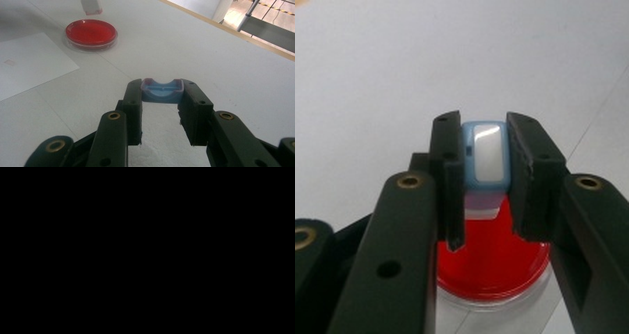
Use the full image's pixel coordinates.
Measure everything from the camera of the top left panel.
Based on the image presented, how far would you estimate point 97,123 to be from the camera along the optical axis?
14.8 cm

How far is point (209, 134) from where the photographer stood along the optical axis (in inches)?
2.67

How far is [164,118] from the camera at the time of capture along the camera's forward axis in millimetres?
166

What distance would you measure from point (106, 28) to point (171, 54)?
11.8cm

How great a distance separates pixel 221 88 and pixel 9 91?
0.257 m

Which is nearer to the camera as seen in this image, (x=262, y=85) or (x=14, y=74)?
(x=14, y=74)

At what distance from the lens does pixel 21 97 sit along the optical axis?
0.502 feet

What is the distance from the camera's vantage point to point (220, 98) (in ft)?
0.667

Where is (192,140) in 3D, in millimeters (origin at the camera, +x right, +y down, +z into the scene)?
(21, 26, 70)

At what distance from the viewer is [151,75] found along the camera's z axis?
210mm

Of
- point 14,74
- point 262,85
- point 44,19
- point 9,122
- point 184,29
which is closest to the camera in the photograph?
point 9,122

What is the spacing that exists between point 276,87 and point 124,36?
26.7 centimetres

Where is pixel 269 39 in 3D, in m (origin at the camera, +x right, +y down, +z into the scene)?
(1.114, -0.403, 1.374)

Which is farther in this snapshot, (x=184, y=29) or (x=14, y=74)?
(x=184, y=29)

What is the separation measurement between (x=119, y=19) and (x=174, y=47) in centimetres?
13.2

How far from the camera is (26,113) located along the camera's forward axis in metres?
0.143

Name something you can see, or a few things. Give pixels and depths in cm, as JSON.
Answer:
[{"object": "dish", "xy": [90, 33], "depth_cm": 23.7}]

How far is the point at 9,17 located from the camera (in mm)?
249
